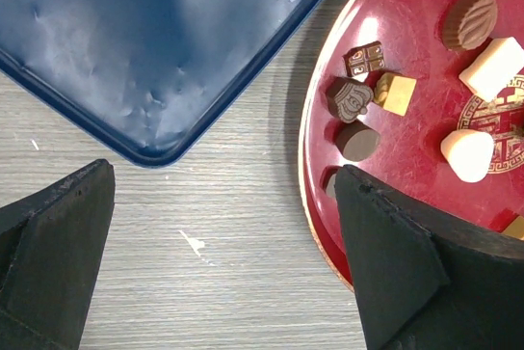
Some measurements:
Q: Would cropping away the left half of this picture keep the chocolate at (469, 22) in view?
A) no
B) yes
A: B
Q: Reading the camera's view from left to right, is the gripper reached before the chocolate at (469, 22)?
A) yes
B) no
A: A
